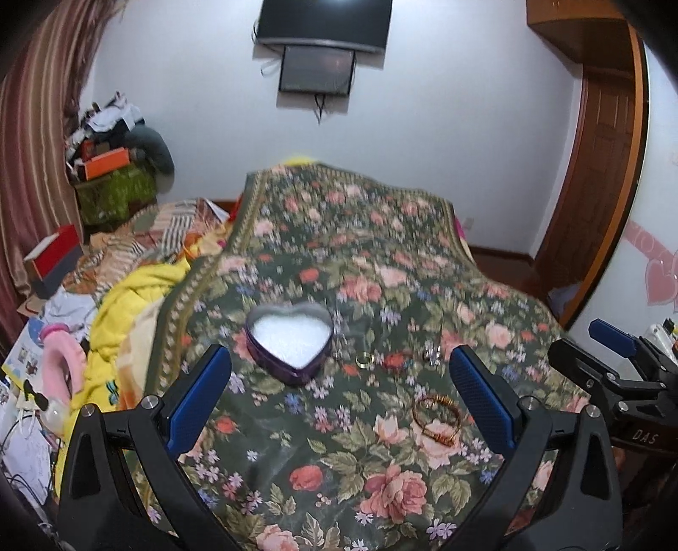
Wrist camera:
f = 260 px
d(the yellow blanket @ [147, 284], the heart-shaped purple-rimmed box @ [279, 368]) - 33 cm
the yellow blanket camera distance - 38 cm
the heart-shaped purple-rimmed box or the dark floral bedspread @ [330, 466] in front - the dark floral bedspread
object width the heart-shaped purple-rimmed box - 9 cm
